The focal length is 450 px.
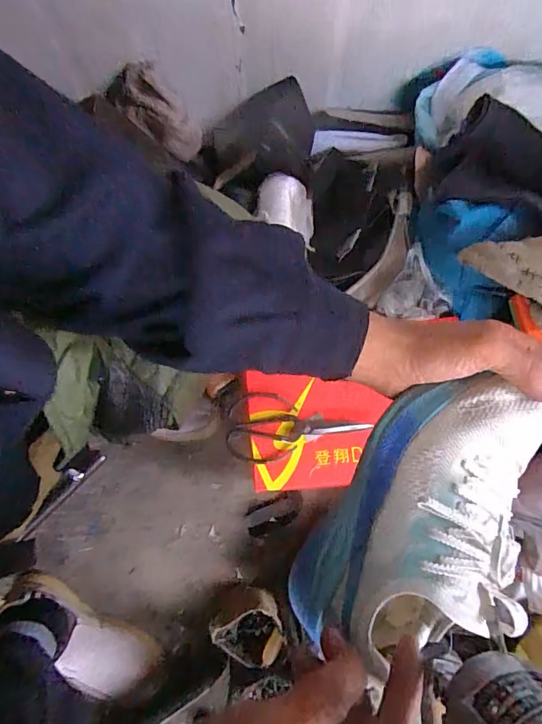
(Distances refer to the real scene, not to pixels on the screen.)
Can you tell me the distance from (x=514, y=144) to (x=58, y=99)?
575 millimetres

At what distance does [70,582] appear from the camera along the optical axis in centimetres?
69.2

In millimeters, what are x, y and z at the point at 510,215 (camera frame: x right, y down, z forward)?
(303, -185, 568)

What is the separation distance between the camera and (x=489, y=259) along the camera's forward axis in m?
0.542

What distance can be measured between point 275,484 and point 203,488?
164 millimetres

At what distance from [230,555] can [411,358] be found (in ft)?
1.767

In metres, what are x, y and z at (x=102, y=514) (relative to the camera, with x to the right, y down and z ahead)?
(-0.269, 0.244, 0.718)

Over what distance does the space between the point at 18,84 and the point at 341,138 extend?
0.571m

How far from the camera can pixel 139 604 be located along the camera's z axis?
2.286 ft

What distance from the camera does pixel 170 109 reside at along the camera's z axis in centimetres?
58.5

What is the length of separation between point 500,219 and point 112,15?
513 mm

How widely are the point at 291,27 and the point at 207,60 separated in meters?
0.125

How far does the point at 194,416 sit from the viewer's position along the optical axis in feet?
2.341

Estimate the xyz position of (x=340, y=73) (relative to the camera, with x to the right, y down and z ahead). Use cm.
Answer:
(10.2, -42.0, 65.6)

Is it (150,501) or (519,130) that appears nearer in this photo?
(519,130)

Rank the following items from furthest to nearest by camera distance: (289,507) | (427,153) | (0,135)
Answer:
(289,507) → (427,153) → (0,135)

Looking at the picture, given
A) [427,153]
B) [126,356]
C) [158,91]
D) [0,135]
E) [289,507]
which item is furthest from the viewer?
[289,507]

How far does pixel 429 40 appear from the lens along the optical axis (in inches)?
24.62

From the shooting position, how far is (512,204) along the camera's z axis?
562mm

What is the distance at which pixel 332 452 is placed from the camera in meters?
0.626

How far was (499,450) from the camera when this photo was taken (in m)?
0.301

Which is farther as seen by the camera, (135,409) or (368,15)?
(368,15)

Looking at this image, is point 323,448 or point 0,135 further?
point 323,448
